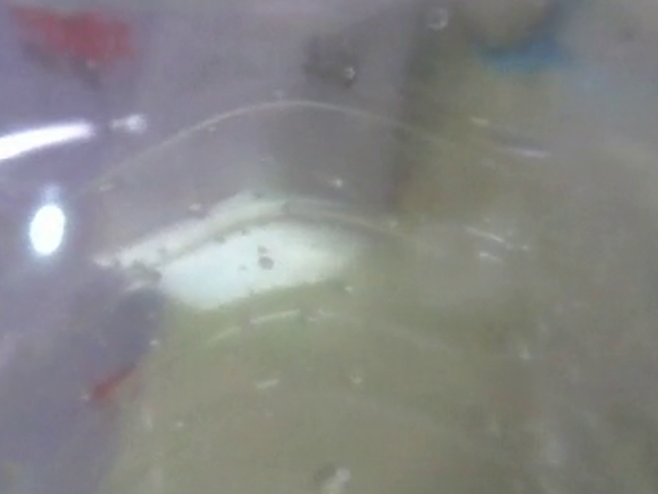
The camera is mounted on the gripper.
Roughly how far is point <567, 125> from point <589, 123> in the actual scene?

About 0.7 centimeters.

Work out how far point <643, 377> is from the camera's viewpoint.

About 20.5 centimeters.

Depth of point <579, 177> from the viewer?

About 22.9 centimeters.

